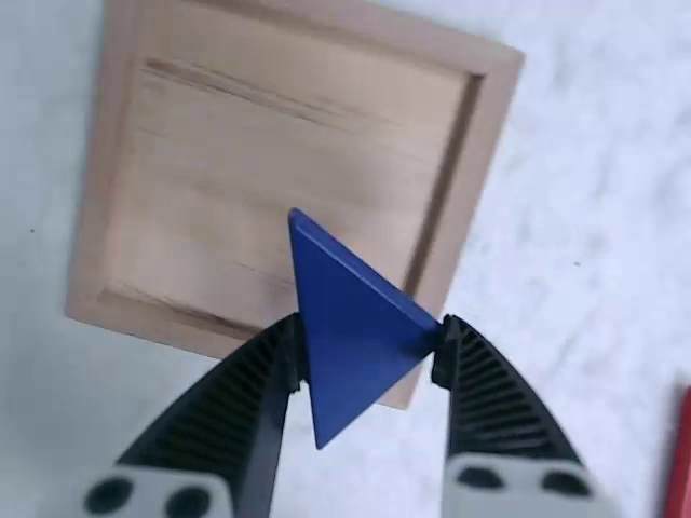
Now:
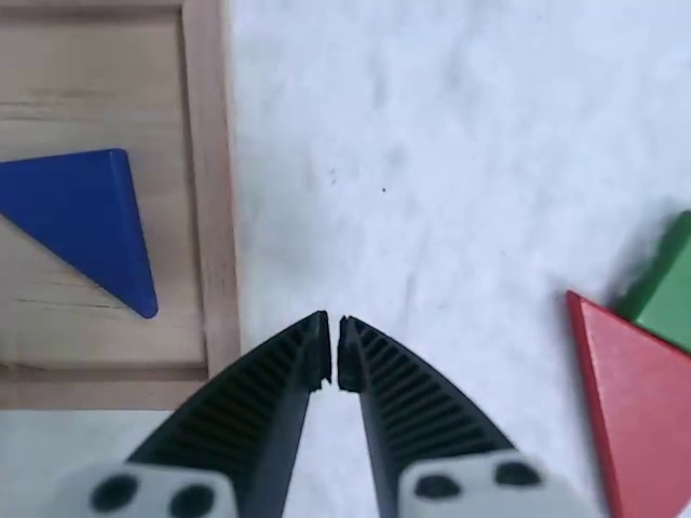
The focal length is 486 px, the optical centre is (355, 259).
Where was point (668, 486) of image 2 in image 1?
out of view
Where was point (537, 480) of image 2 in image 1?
on the gripper
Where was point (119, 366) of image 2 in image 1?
hidden
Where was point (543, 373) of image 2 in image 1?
[643, 444]
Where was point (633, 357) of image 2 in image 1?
out of view
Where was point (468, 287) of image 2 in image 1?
[612, 360]
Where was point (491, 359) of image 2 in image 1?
[608, 422]
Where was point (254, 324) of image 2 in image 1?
hidden
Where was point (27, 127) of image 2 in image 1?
[311, 129]
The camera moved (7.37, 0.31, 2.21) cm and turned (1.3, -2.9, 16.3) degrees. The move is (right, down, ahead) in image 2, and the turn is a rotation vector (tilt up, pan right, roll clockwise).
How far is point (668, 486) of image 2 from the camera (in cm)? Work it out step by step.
Match in image 1: out of view, so can't triangulate
Depth by eye ≈ 15.0 cm
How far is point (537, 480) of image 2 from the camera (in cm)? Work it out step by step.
Match in image 1: it moves with the camera, so can't triangulate
Depth by eye ≈ 7.5 cm
